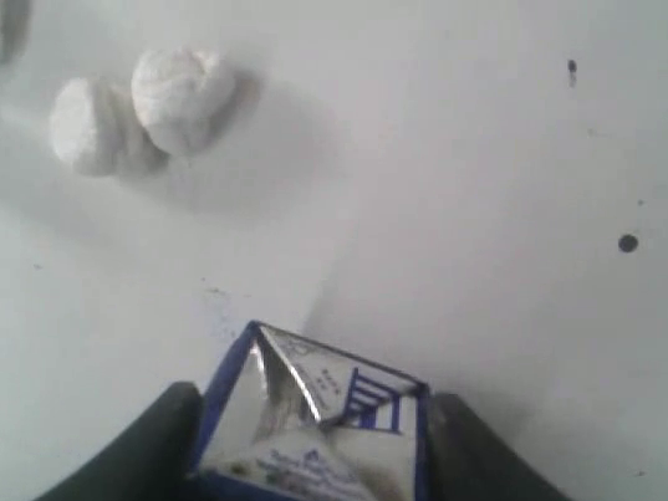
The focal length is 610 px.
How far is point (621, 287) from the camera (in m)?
0.145
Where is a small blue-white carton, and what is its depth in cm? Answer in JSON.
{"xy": [316, 463], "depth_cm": 9.7}
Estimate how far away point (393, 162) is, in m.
0.141
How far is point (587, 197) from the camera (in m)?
0.140
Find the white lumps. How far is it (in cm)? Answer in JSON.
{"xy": [144, 106], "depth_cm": 12.9}
